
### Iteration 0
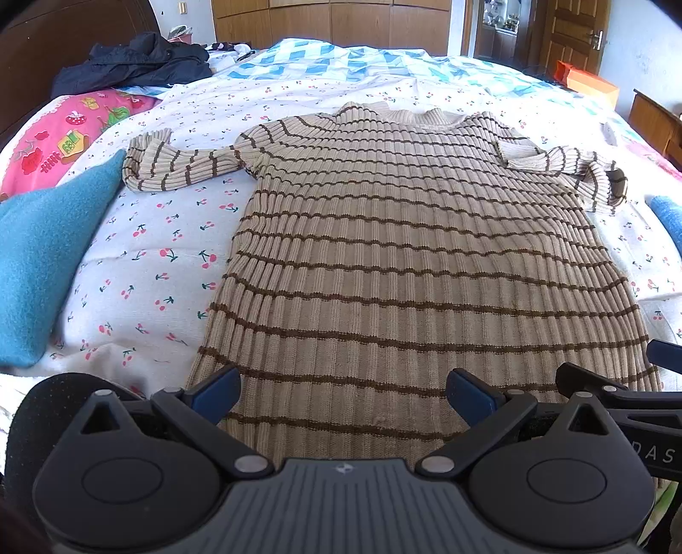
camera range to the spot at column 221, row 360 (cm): 15.9
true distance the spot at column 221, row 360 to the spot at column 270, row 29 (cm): 239.1
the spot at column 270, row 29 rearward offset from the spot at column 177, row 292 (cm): 137.4

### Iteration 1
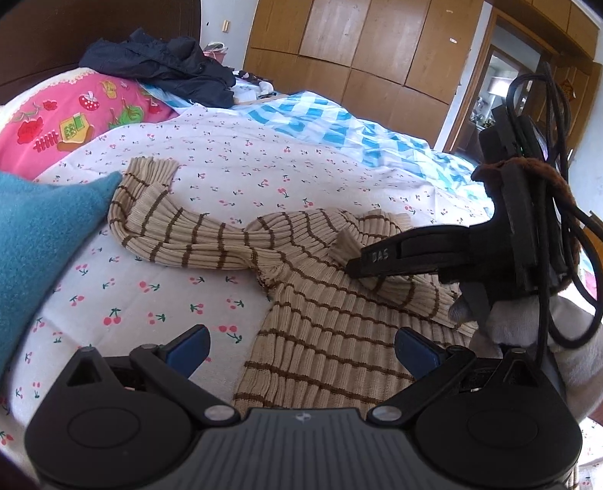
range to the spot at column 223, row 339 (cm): 18.8

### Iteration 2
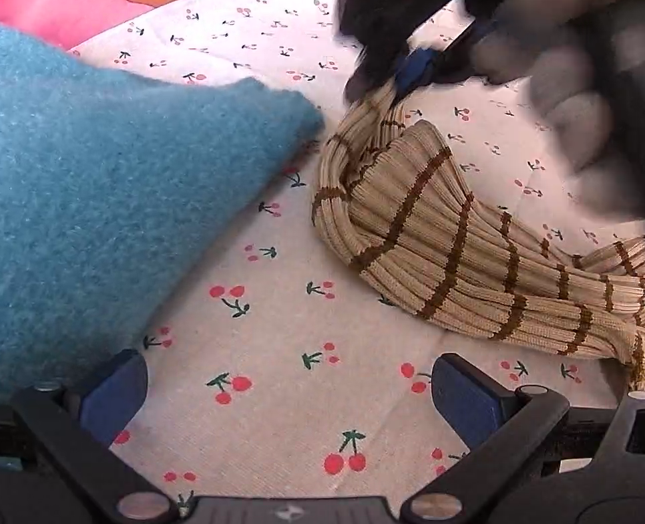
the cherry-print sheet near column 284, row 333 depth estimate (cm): 17.5
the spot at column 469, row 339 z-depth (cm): 18.5
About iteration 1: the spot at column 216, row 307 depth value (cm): 20.9
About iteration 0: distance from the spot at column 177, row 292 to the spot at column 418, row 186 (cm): 21.9
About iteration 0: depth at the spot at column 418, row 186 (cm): 27.1
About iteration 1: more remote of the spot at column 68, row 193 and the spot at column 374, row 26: spot at column 374, row 26
